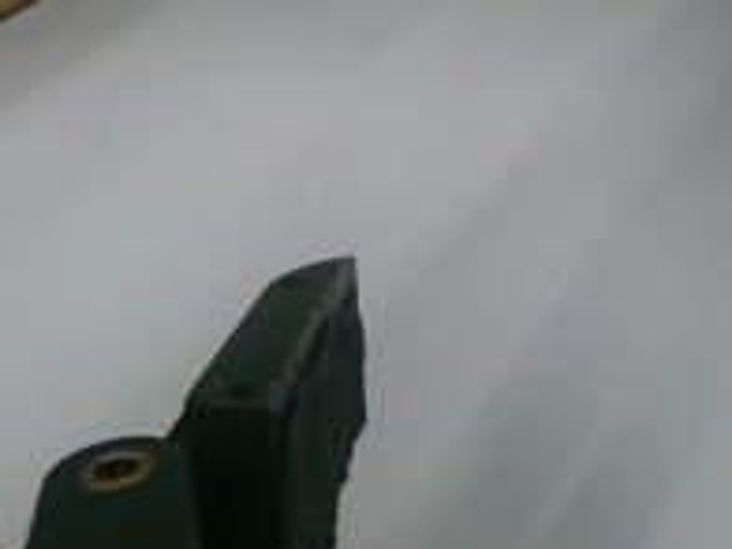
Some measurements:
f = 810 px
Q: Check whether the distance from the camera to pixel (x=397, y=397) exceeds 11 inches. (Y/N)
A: N
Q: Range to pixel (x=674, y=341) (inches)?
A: 7.4 inches
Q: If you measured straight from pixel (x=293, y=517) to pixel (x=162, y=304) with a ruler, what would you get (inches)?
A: 5.1 inches
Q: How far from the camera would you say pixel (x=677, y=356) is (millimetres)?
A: 186 millimetres
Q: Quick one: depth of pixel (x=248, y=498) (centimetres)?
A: 7.3 centimetres
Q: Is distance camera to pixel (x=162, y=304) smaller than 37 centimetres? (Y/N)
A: Y
